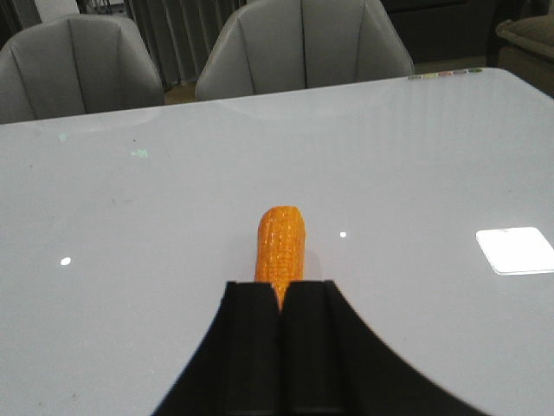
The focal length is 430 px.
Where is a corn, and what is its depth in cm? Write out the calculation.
Pixel: (281, 233)
Endpoints: (258, 255), (303, 258)
Span in pixels = √((303 − 258)² + (258 − 255)²) = 45 px
Real span ≈ 3.7 cm
Distance = focal length × real span ÷ span in pixels = 430 × 3.7 ÷ 45 = 35.4 cm
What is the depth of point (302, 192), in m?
0.510
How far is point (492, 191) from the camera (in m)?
0.459
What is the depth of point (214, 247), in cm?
43.8
